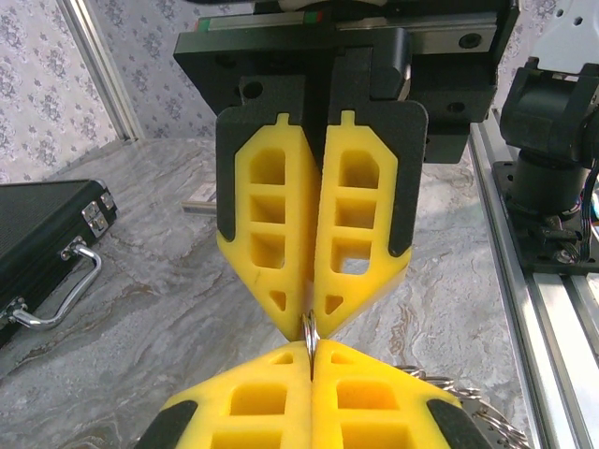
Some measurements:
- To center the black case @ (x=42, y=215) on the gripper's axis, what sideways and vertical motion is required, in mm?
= 298 left; 94 down
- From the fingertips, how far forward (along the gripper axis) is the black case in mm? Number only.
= 300
